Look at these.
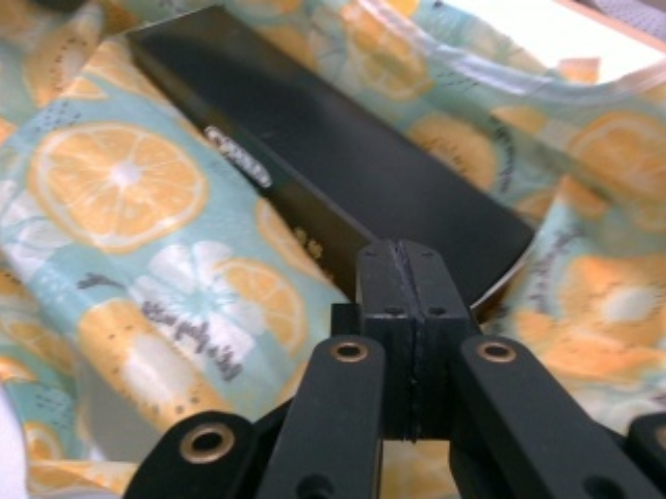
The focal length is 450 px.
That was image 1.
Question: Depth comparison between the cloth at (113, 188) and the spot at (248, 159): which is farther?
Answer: the spot at (248, 159)

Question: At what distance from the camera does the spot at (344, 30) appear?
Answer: 194 millimetres

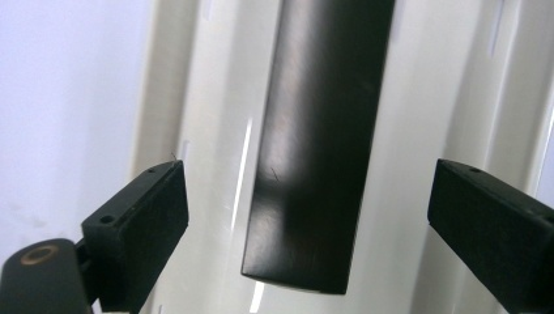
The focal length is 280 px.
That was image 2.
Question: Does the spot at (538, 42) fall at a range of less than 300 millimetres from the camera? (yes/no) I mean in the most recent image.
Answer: yes

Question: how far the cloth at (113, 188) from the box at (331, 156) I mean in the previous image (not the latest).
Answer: 73 millimetres

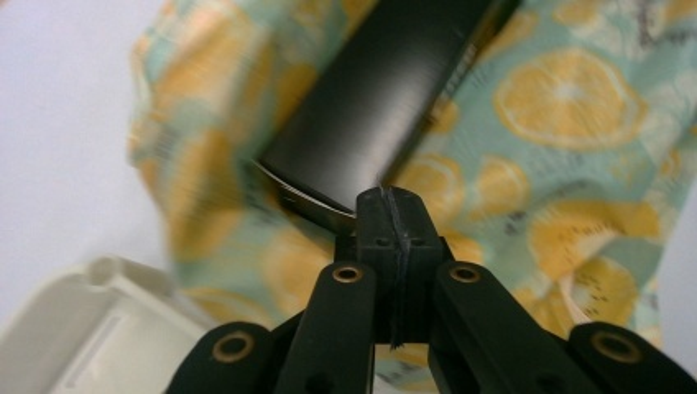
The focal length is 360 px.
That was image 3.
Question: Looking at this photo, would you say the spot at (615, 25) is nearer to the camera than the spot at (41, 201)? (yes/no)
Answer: yes

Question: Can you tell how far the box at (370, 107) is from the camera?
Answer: 144 millimetres

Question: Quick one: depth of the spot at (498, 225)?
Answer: 130 millimetres

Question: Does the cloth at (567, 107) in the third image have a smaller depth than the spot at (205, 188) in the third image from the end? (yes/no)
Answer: yes

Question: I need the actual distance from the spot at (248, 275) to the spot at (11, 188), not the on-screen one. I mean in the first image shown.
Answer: 75 millimetres

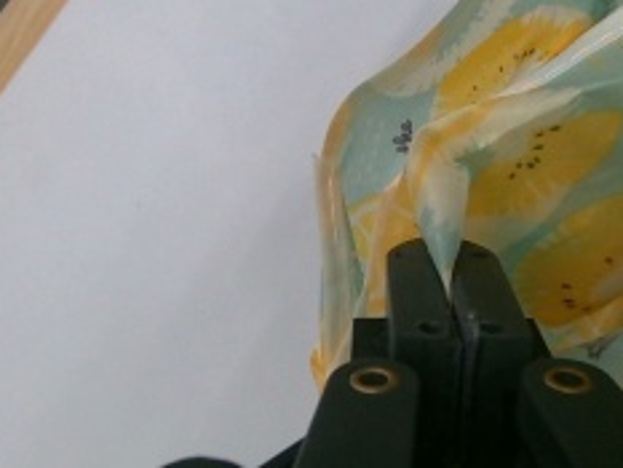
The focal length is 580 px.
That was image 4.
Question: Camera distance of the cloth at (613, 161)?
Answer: 102 millimetres

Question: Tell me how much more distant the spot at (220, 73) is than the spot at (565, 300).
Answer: 120 millimetres

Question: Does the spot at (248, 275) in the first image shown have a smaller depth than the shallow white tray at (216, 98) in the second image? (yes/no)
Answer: yes

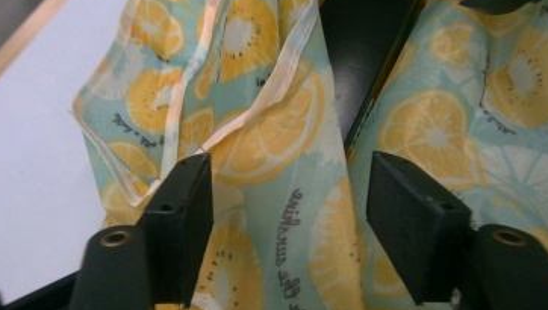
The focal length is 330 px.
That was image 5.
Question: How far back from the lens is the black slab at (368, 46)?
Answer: 178 millimetres

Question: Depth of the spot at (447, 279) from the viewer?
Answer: 73 millimetres

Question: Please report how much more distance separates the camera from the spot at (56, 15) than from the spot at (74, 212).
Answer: 119 millimetres

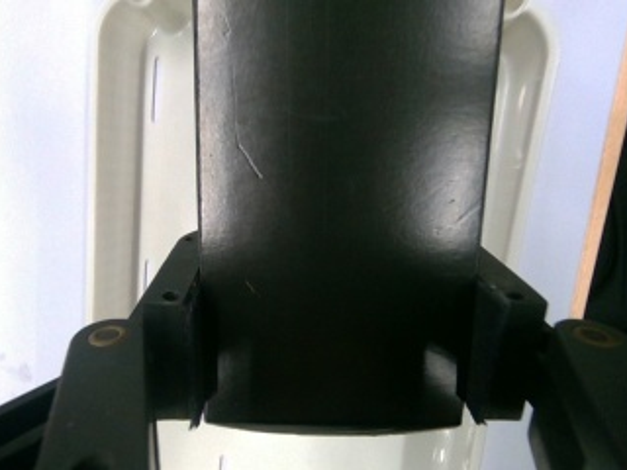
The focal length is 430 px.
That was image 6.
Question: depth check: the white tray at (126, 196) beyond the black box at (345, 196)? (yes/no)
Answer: yes

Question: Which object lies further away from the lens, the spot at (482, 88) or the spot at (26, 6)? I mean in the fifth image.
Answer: the spot at (26, 6)

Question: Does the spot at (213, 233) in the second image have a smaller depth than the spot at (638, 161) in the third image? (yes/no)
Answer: no

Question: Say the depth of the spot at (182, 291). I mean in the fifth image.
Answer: 72 millimetres

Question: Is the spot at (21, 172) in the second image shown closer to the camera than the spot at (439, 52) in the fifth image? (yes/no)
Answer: no

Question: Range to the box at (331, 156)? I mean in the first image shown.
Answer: 165 millimetres

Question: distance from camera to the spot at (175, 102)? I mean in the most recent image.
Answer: 231 millimetres

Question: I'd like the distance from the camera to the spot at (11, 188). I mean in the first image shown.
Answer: 139 millimetres

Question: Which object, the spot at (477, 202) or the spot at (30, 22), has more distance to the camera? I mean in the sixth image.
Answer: the spot at (30, 22)

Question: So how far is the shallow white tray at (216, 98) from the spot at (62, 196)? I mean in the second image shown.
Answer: 138 millimetres

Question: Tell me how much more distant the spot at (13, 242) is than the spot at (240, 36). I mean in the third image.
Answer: 76 millimetres

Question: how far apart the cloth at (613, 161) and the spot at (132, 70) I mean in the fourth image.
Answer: 221 millimetres

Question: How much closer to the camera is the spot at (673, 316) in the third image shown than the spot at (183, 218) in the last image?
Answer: 90 millimetres

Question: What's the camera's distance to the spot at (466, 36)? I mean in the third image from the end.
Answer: 163 millimetres

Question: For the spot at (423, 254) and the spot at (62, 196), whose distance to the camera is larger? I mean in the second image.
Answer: the spot at (62, 196)

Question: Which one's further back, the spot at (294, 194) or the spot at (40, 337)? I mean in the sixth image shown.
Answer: the spot at (40, 337)

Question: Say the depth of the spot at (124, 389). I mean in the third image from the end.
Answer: 211 millimetres

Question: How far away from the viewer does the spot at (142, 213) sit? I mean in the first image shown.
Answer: 143 millimetres

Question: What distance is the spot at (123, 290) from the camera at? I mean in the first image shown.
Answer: 124 millimetres

